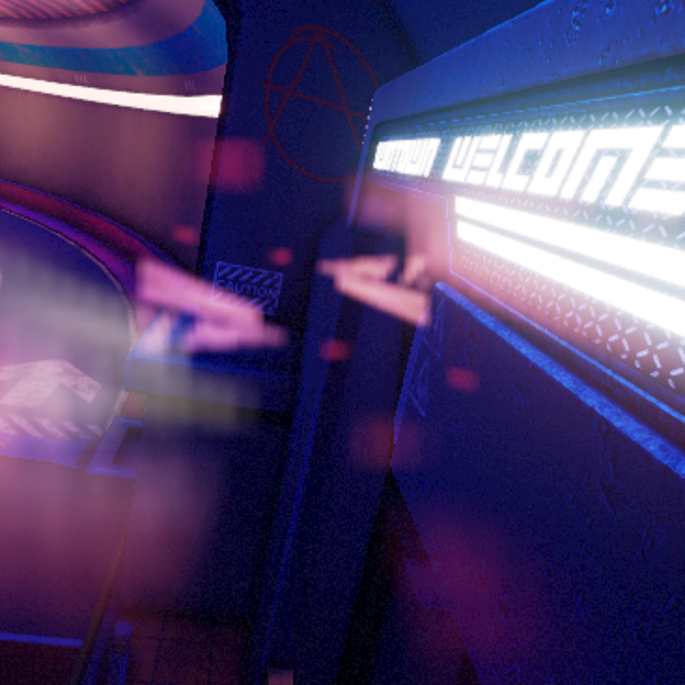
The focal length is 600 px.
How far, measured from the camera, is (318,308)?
290 inches

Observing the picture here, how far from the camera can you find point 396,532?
299 inches

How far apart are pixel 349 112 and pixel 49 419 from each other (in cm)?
1040

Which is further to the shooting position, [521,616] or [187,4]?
[187,4]

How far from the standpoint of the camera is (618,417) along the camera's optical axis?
1138 millimetres

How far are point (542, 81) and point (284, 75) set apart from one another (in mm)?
6231

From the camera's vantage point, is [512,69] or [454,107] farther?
[454,107]

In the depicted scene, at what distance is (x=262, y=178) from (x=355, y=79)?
1697 mm

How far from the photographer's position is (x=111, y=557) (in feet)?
32.5

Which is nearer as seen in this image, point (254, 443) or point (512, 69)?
point (512, 69)

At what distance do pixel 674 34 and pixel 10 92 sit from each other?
1852 inches

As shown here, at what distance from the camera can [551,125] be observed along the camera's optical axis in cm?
163

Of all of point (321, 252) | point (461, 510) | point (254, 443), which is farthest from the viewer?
point (254, 443)

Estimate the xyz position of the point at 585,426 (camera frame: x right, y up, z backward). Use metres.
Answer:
(0.47, -0.16, -1.21)

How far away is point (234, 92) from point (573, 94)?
21.1ft

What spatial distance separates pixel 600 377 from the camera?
1.25 meters

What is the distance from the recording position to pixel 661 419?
1.07 m

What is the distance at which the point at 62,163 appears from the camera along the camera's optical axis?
36.6m

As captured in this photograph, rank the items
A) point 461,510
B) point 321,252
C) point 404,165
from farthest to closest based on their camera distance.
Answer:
point 321,252
point 404,165
point 461,510

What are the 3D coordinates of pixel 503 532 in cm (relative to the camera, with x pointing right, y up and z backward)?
(37, -44, -147)

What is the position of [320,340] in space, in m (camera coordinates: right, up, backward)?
(-0.29, 0.05, -7.23)

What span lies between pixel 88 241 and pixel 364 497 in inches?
1180

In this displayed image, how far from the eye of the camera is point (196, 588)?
8.75m
